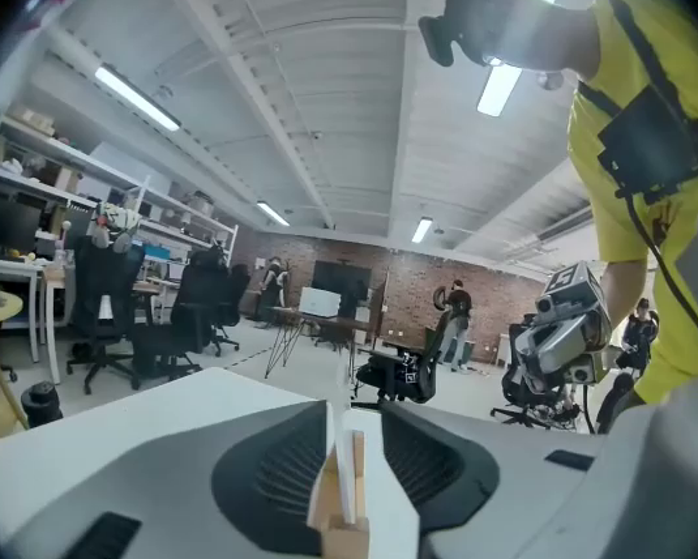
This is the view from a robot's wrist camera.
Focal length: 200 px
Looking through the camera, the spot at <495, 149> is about 1.8 metres away.
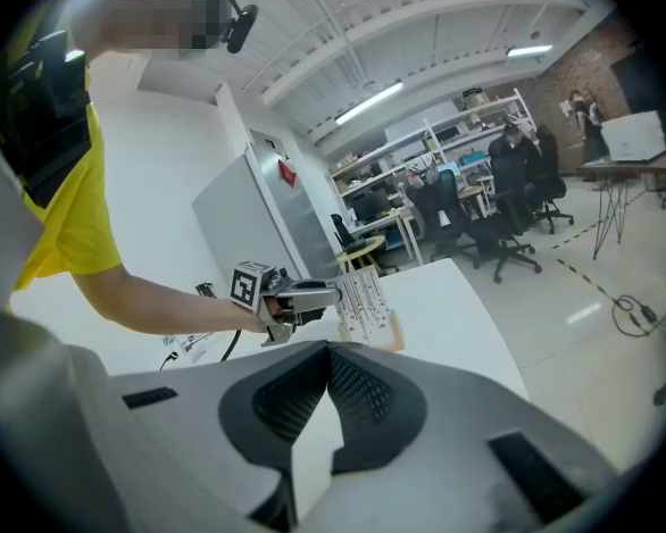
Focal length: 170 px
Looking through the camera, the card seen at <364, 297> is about 0.3 metres away.
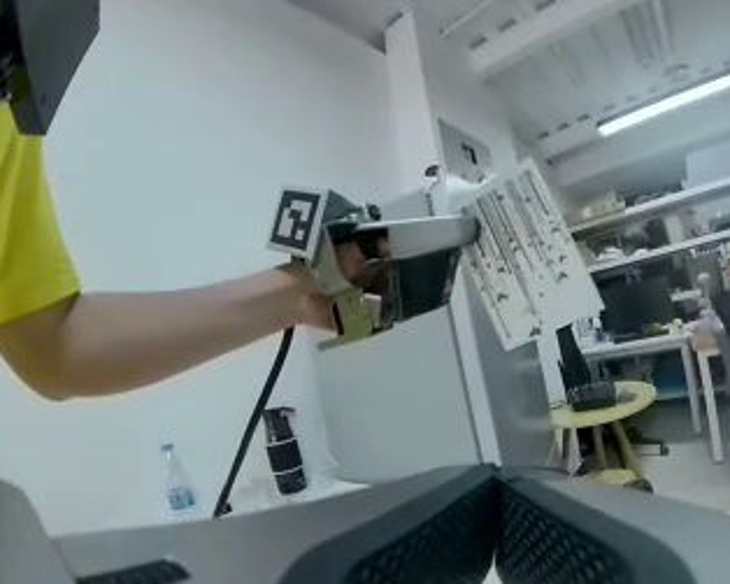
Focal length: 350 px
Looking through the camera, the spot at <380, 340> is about 0.9 metres away.
